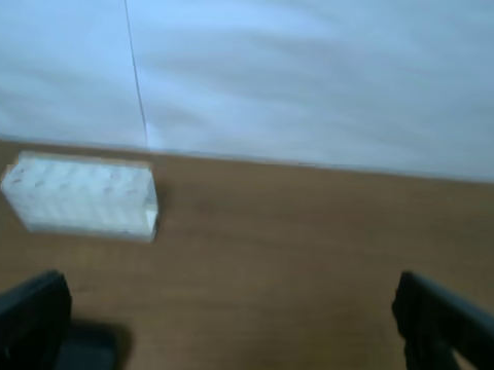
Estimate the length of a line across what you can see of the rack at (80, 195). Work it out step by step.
Actual span ≈ 19.1 cm
Edges: (1, 188), (156, 203)
Span in the image = sqrt((156 - 1)^2 + (203 - 188)^2) = 156 px
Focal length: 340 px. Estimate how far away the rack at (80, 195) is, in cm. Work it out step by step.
Distance from the camera = focal length * actual span / span in the image = 340 * 19.1 / 156 = 41.6 cm
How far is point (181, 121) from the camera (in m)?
0.552
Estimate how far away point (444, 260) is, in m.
0.471
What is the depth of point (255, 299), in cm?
41.7
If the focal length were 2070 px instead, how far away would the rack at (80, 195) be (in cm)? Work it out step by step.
Distance from the camera = focal length * actual span / span in the image = 2070 * 19.1 / 156 = 253.4 cm
